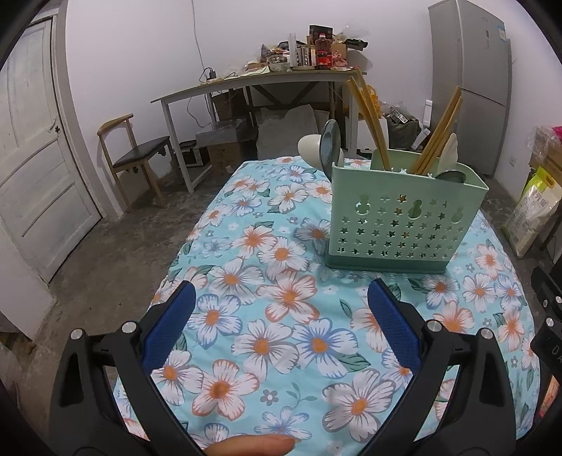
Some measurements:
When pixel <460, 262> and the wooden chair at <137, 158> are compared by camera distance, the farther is the wooden chair at <137, 158>.
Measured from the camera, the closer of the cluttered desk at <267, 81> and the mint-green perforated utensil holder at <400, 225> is the mint-green perforated utensil holder.
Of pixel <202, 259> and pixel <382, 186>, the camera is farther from pixel <202, 259>.
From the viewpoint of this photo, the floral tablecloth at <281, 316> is 221 mm away.
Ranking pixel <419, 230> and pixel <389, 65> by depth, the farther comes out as pixel <389, 65>.
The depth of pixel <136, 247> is 1062 mm.
